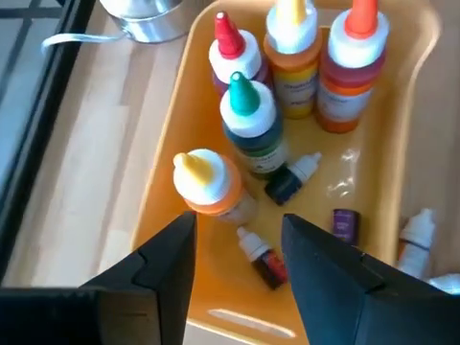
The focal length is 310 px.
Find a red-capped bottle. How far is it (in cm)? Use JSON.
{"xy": [229, 50], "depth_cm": 16.5}
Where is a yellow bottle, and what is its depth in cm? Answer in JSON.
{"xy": [291, 52], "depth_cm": 17.7}
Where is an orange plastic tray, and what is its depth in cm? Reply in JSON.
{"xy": [397, 115], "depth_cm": 20.1}
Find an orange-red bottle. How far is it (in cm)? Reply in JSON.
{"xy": [351, 67], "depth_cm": 16.9}
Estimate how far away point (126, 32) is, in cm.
31.8
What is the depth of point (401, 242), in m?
0.206
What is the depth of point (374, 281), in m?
0.063
